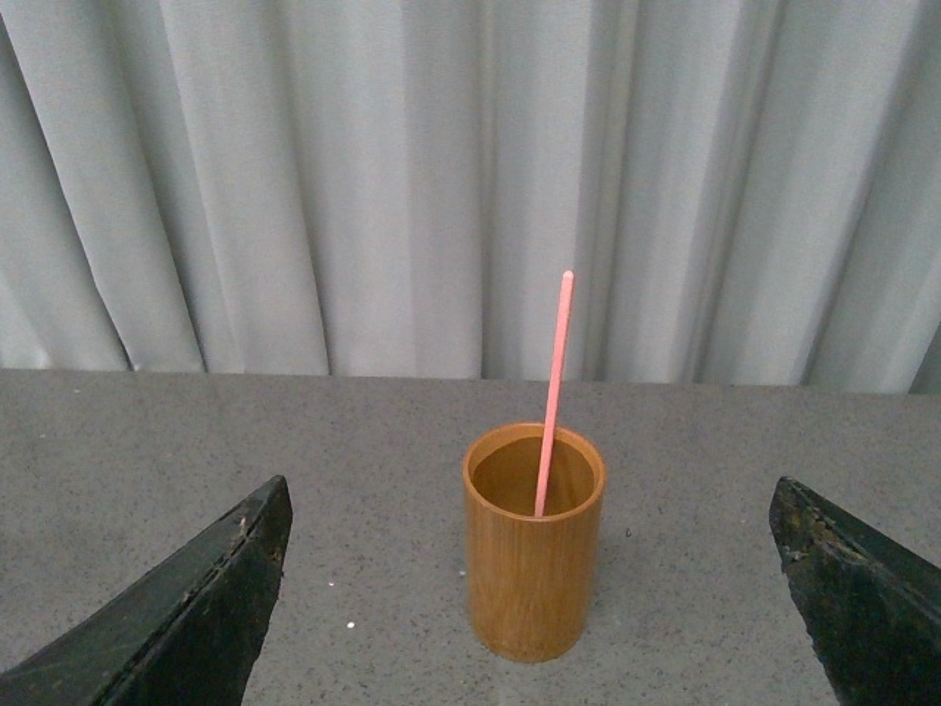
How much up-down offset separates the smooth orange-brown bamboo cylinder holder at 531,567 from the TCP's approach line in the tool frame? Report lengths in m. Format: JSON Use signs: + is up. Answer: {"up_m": -0.186}
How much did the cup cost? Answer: I can't tell its price from the photo.
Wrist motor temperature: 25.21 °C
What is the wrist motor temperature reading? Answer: 25.21 °C
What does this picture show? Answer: A brown cylindrical cup with a pink stick standing in it sits on a speckled grey surface in front of a pale grey curtain, with two dark gripper fingers at the lower corners.
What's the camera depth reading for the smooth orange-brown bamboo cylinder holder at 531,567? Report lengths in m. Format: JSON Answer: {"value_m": 0.317}
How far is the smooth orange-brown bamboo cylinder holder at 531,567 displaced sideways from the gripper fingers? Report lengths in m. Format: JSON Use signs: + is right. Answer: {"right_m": 0.024}
